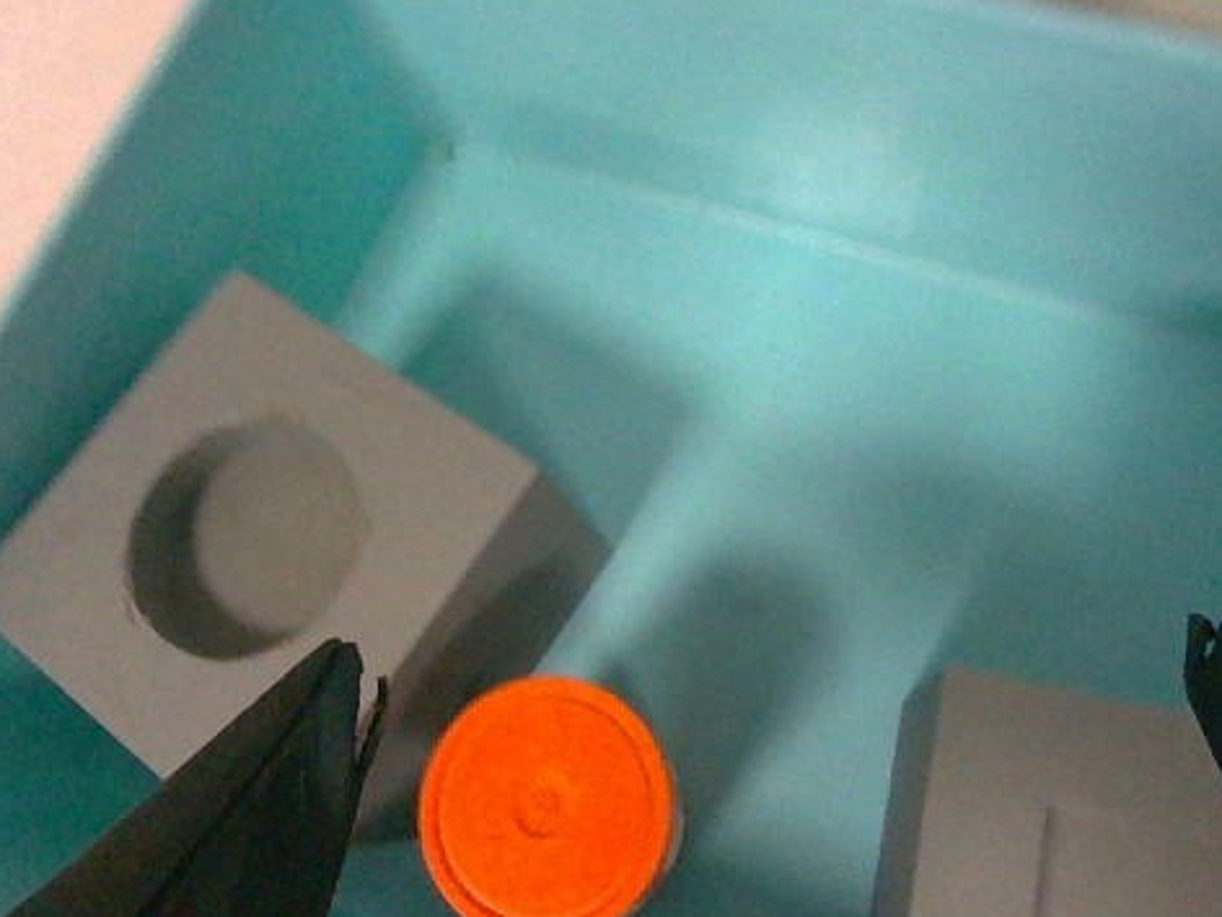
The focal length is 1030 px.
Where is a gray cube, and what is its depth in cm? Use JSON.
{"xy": [275, 496], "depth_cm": 22.5}
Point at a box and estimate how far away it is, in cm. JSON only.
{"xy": [938, 325], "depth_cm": 29.6}
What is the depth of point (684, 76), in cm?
26.4
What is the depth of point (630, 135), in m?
0.30
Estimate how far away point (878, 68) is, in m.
0.24
